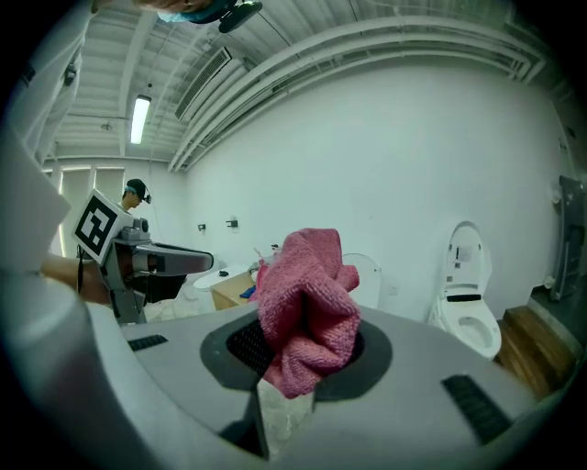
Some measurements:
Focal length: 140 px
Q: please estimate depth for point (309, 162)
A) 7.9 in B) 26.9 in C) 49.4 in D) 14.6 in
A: C
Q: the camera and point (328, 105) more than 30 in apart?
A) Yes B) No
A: A
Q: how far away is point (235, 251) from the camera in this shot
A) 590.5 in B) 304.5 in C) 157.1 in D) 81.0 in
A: D
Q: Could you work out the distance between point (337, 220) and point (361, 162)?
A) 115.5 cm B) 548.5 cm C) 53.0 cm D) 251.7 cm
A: C
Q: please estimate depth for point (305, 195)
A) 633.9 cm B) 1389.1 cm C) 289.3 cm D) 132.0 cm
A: D
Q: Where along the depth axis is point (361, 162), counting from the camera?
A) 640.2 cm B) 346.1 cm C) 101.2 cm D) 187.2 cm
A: C
